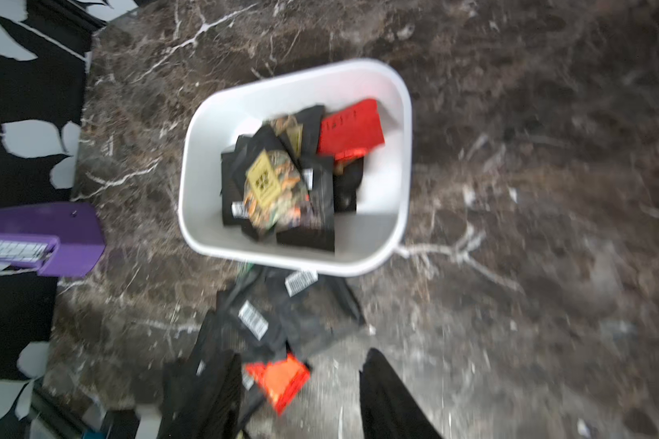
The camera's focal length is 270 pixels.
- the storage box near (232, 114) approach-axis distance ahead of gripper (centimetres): 27
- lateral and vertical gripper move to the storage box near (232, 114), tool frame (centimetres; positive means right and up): -8, 3
